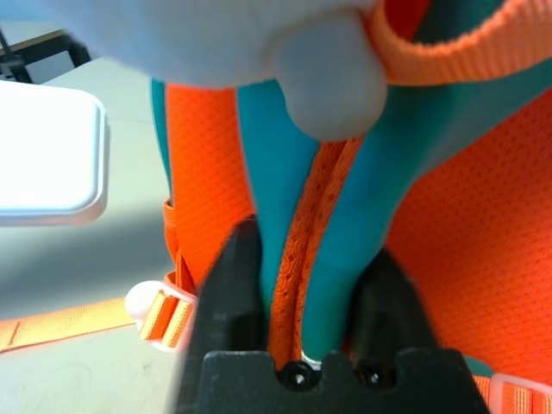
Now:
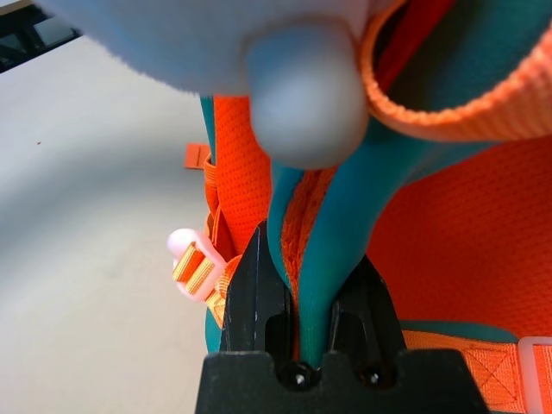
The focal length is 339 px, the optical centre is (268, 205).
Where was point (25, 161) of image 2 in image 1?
out of view
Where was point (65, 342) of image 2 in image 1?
out of view
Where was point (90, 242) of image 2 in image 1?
out of view
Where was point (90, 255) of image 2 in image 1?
out of view
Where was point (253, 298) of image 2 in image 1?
on the gripper
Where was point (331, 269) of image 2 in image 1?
moved
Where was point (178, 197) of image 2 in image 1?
out of view
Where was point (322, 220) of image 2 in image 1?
moved
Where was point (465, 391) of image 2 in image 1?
on the gripper
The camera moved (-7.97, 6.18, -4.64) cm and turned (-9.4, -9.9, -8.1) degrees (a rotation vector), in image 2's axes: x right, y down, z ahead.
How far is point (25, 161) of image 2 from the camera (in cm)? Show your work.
Match in image 1: out of view, so can't triangulate
Estimated depth: about 38.0 cm
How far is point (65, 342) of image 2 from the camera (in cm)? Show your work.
Match in image 1: out of view, so can't triangulate
Estimated depth: about 22.6 cm
